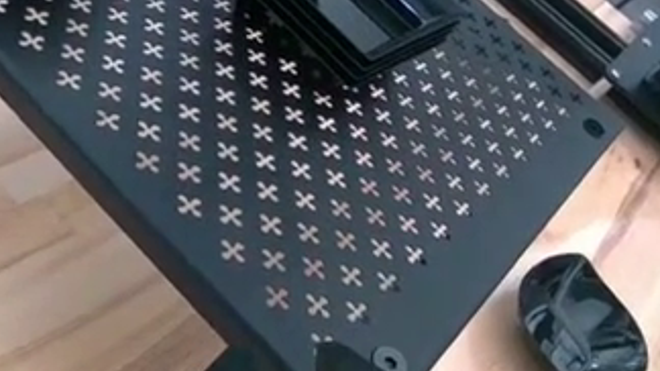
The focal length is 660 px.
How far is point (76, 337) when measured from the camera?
0.873 ft

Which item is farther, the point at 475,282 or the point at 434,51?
the point at 434,51

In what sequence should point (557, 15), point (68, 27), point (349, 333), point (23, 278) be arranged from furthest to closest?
point (557, 15) > point (23, 278) > point (68, 27) > point (349, 333)

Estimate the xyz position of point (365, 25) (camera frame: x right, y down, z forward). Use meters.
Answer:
(0.011, -0.052, 0.230)

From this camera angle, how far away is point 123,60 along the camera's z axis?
0.614 feet

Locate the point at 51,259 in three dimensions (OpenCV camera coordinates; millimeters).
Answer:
(-126, 33, 284)

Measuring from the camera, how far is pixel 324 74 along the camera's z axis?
0.229 m

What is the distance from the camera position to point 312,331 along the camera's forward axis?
159 millimetres

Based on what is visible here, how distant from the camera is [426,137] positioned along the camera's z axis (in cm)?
23.4

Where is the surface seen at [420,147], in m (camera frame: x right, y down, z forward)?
(0.029, -0.012, 0.230)

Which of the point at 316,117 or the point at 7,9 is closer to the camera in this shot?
the point at 7,9

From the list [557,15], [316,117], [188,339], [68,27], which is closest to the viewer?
[68,27]

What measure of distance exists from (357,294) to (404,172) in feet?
0.181

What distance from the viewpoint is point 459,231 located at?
0.210m

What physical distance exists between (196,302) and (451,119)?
12.9 cm

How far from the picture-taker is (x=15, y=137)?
0.316 m

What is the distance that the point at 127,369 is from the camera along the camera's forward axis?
269mm

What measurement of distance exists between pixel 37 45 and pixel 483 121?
0.159m

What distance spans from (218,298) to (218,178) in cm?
3.7

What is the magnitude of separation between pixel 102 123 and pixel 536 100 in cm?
18.4

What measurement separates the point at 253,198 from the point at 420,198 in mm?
58

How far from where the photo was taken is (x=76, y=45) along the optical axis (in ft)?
0.597

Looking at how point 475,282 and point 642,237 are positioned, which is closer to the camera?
point 475,282
